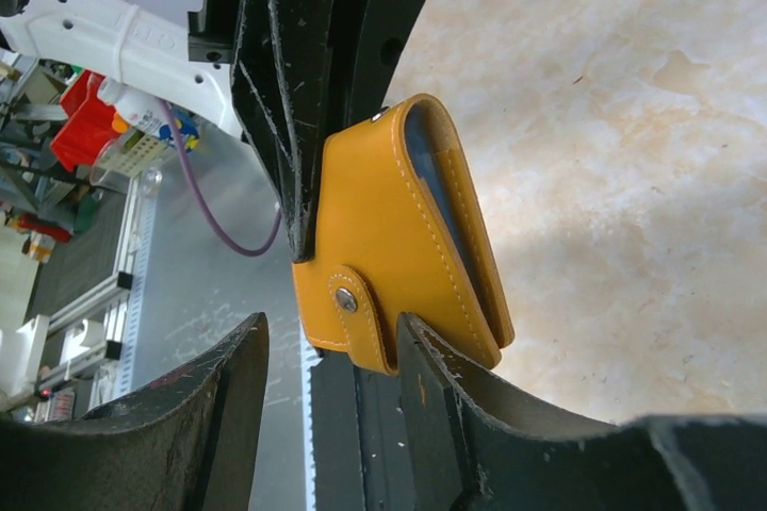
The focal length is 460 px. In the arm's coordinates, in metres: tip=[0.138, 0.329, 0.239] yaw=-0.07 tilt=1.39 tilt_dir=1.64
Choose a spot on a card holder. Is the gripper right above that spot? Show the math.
Card holder: pixel (378, 240)
Spot straight below the gripper: (354, 331)
Offset right in the picture ≈ 0.023 m
Offset up in the picture ≈ 0.019 m
Picture right, in the arm's axes = (cos(yaw), sin(yaw)) = (cos(-0.07), sin(-0.07)) = (0.998, -0.070)
Picture up, in the arm's axes = (-sin(yaw), cos(yaw)) = (0.070, 0.998)
Move = offset right × picture right + offset up × picture up = 0.023 × (0.998, -0.070) + 0.019 × (0.070, 0.998) = (0.024, 0.017) m
Goal = tip + move = (0.138, 0.329) + (0.024, 0.017) = (0.162, 0.346) m
Distance to move = √(0.024² + 0.017²) = 0.029 m
Lined up (within 0.02 m)? 0.029 ≥ 0.02, so no
